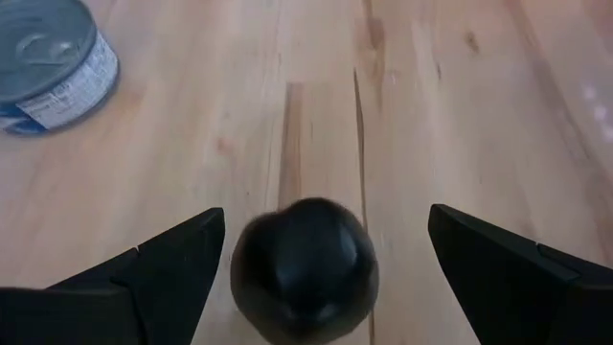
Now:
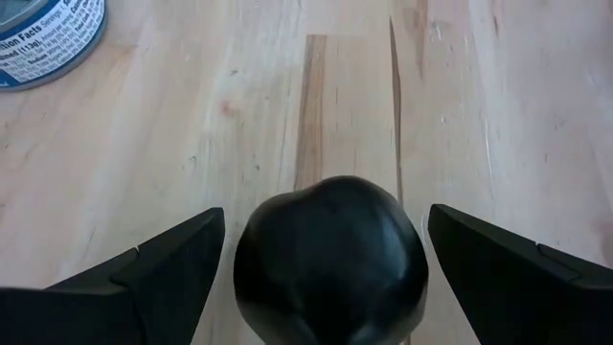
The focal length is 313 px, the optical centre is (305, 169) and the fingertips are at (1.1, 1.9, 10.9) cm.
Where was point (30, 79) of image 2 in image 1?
[55, 126]
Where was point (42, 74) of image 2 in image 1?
[66, 122]
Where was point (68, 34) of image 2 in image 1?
[89, 89]
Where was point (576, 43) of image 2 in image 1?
[502, 86]
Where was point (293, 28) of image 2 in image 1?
[275, 78]
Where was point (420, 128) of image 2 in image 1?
[379, 156]
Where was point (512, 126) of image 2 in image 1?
[452, 152]
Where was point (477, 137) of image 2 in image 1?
[425, 161]
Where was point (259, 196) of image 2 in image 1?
[249, 215]
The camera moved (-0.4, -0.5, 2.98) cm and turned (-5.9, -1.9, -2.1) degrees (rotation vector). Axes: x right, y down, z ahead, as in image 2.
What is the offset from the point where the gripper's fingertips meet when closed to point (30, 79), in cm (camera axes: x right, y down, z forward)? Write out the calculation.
Match in image 1: (55, 126)
Lens distortion: small
Corrected for the turn = (55, 126) rotated by (5.9, 1.9, 2.1) degrees = (69, 85)
Parallax in x = 69 - 30 = 39 px
Pixels from centre = 69 - 305 = -236 px
Depth = (focal length * move right - pixels from centre * move ahead) / parallax = (313 * (-0.4) - (-236) * 2.98) / 39 = (-125.2 - (-703.28)) / 39 = 578.08 / 39 = 14.8 cm
Right of the camera ~ -13.2 cm
Down from the camera ~ -4.3 cm
From the fingertips = (right, down, depth) - fingertips = (-13.2, -4.3, 14.8) - (1.1, 1.9, 10.9) = (-14.3, -6.2, 3.9) cm
Between the fingers? no
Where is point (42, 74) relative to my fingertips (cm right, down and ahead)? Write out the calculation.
Match in image 1: (66, 122)
Lens distortion: small
Corrected for the turn = (66, 122) rotated by (5.9, 1.9, 2.1) degrees = (79, 81)
Parallax in x = 79 - 42 = 37 px
Pixels from centre = 79 - 305 = -226 px
Depth = (focal length * move right - pixels from centre * move ahead) / parallax = (313 * (-0.4) - (-226) * 2.98) / 37 = (-125.2 - (-673.48)) / 37 = 548.28 / 37 = 14.8 cm
Right of the camera ~ -12.6 cm
Down from the camera ~ -4.6 cm
From the fingertips = (right, down, depth) - fingertips = (-12.6, -4.6, 14.8) - (1.1, 1.9, 10.9) = (-13.7, -6.5, 3.9) cm
Between the fingers? no
